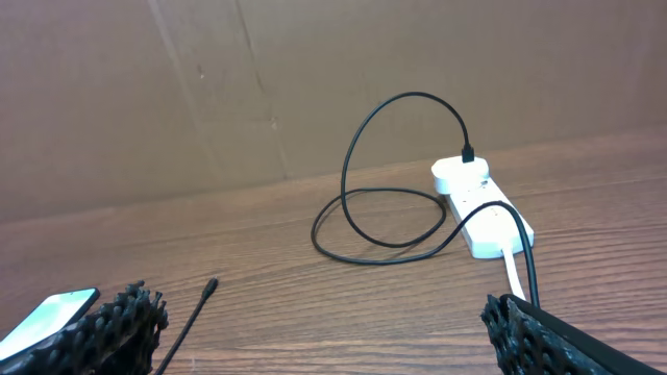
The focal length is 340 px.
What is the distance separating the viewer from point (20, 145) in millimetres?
693

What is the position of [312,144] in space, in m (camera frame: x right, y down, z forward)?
(-0.034, -0.077, 0.629)

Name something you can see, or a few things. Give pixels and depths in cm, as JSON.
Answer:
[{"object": "cardboard wall", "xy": [313, 63], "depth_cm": 56.4}]

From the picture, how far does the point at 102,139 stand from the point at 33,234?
0.24 m

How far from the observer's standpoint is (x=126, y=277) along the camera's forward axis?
0.47m

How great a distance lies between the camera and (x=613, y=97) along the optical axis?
54.7 centimetres

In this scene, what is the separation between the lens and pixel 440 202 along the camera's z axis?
1.558ft

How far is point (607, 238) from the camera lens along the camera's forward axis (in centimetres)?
35.0

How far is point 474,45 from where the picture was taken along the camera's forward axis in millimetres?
530

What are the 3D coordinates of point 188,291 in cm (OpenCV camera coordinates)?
(-17.4, 12.9, 41.3)

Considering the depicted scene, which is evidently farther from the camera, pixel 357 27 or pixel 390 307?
pixel 357 27

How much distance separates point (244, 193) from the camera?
2.109 ft

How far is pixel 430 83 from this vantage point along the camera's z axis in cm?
56.2

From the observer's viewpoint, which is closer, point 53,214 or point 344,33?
point 344,33

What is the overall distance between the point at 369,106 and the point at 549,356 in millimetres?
546

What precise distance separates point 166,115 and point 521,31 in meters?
0.62

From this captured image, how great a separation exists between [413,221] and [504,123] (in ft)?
0.92

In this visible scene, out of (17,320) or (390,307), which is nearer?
(390,307)
